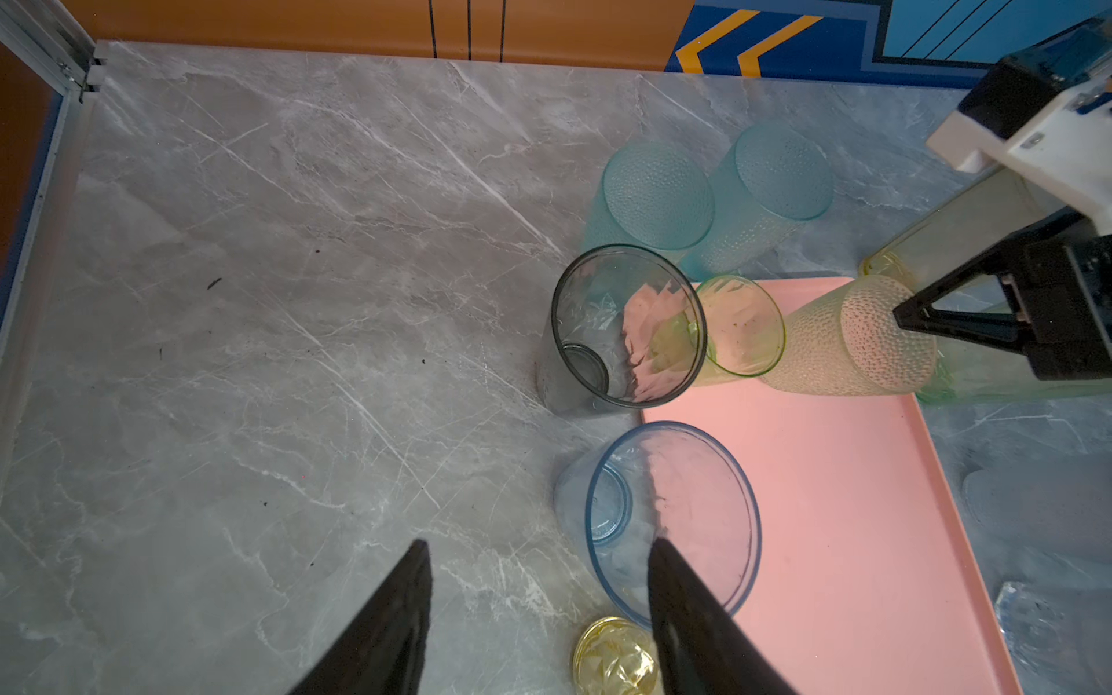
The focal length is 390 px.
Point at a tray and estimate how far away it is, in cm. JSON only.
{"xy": [866, 611], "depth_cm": 31.0}
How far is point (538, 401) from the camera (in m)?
0.319
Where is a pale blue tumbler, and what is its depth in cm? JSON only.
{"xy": [770, 179], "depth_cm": 27.8}
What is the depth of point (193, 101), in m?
0.348
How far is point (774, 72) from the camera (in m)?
0.507
